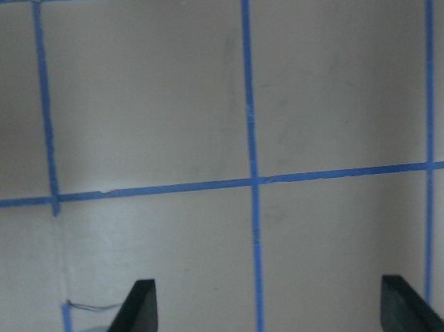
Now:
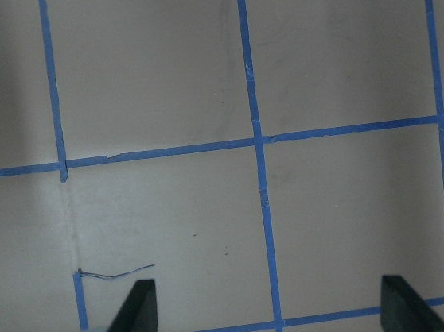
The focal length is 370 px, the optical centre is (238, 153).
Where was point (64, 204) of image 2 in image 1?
[55, 237]
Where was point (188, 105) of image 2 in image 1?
[186, 143]
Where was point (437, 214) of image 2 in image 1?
[418, 256]
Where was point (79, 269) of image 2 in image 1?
[67, 301]
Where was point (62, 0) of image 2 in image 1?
[59, 29]
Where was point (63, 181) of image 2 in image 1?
[54, 215]
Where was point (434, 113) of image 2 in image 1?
[424, 160]
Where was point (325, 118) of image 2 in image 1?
[321, 162]
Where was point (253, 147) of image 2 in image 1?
[249, 187]
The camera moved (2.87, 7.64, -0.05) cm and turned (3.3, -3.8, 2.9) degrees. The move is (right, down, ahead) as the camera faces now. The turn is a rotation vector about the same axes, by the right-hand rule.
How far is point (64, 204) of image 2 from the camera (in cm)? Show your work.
In image 1: (55, 237)
Lens distortion: small
Without the rotation = (55, 237) rotated by (-3.3, 3.8, -2.9) degrees = (87, 265)
Shift in y = 265 - 204 = 61 px
Pixels from centre = 265 - 153 = 112 px
Depth = (focal length * move down - pixels from centre * move ahead) / shift = (370 * 7.64 - 112 * (-0.05)) / 61 = (2826.8 - (-5.6)) / 61 = 2832.4 / 61 = 46.4 cm
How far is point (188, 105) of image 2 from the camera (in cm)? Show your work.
In image 1: (186, 143)
Lens distortion: small
Without the rotation = (186, 143) rotated by (-3.3, 3.8, -2.9) degrees = (211, 166)
Shift in y = 166 - 105 = 61 px
Pixels from centre = 166 - 153 = 13 px
Depth = (focal length * move down - pixels from centre * move ahead) / shift = (370 * 7.64 - 13 * (-0.05)) / 61 = (2826.8 - (-0.65)) / 61 = 2827.45 / 61 = 46.4 cm
